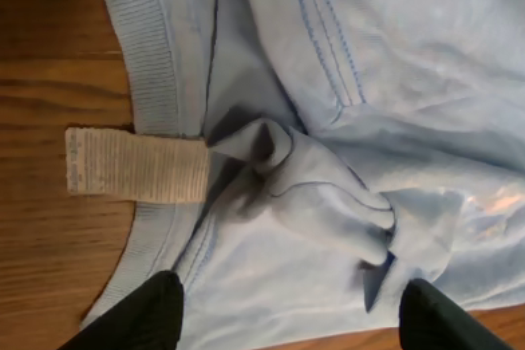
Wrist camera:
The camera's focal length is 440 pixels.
Left or right of the gripper: the collar? Left.
What is the forward (approach-axis) distance from the jaw tips to the collar? Answer in cm. About 6 cm.
how far from the neck label are the gripper tips right now
Answer in cm. About 9 cm.
In image space from the wrist cam, does the gripper go up or down toward the collar? Up.
